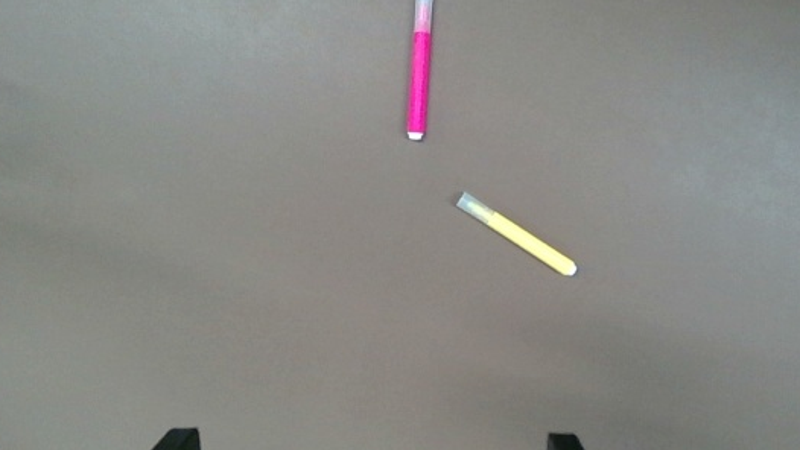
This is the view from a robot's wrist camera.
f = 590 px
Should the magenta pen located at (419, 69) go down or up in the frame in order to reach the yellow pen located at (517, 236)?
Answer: down
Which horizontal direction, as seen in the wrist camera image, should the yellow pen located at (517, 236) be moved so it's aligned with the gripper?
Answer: left
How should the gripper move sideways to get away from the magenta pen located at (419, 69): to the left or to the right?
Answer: left
